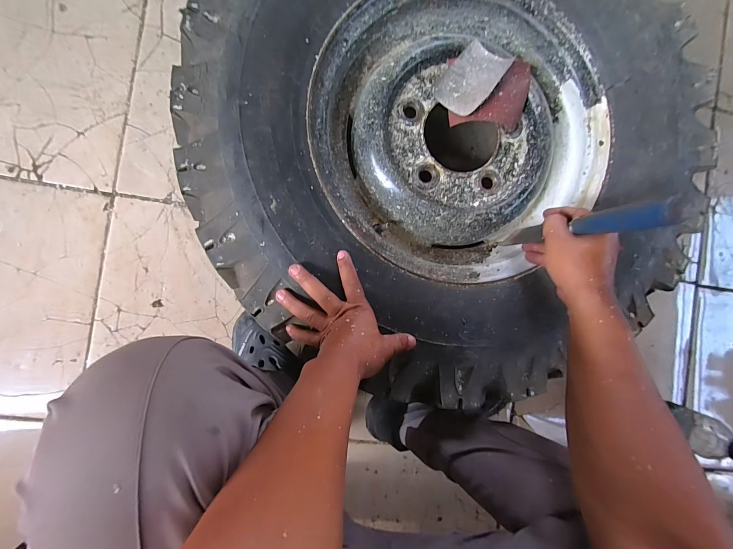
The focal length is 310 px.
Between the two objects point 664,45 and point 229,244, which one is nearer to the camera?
point 229,244

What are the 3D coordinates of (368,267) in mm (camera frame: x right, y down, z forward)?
(3, -9, 410)

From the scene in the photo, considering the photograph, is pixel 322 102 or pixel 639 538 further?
pixel 322 102

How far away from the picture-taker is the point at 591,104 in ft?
1.563

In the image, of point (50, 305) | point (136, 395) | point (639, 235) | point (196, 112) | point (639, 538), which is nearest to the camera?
point (136, 395)

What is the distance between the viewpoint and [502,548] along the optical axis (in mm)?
313

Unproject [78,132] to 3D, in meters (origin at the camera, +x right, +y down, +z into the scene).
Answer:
(-0.499, -0.247, 0.543)

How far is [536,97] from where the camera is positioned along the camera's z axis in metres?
0.468

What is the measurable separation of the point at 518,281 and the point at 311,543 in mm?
400

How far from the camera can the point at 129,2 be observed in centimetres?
56.0

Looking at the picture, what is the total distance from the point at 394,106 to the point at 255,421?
1.441 feet

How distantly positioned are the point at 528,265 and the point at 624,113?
26.4 centimetres

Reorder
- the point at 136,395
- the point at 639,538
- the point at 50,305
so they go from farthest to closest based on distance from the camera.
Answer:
the point at 50,305, the point at 639,538, the point at 136,395

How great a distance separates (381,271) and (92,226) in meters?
0.523

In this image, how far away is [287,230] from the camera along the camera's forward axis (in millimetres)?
382

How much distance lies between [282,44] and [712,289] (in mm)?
966

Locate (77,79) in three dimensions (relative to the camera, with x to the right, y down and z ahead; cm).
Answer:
(-50.3, -34.0, 54.4)

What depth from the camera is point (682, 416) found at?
1.748ft

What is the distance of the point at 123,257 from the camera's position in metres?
0.553

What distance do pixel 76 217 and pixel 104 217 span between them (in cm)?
4.7

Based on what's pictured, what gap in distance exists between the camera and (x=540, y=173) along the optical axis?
47.1 centimetres

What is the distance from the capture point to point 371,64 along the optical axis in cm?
47.9

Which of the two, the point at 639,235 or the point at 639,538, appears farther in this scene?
the point at 639,235
